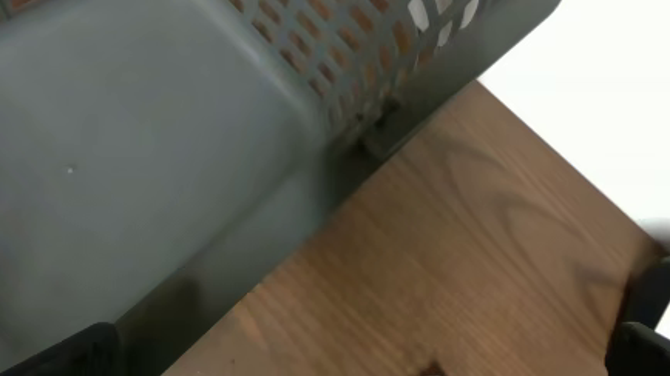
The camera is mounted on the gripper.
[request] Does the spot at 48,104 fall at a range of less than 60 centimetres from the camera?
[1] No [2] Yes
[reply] 2
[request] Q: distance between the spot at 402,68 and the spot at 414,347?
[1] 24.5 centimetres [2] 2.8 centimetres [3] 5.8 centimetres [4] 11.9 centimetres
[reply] 1
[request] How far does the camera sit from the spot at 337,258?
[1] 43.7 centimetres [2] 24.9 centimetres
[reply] 1
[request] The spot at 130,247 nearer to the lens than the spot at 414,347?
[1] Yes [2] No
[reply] 1
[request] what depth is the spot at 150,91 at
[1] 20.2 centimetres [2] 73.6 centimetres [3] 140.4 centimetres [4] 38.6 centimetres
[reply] 4
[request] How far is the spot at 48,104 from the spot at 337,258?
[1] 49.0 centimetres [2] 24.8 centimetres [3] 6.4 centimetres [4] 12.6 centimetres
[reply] 2
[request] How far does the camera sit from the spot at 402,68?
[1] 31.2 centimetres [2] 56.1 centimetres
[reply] 1
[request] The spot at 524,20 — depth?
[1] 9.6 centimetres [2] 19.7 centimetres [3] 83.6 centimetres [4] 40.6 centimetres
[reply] 2
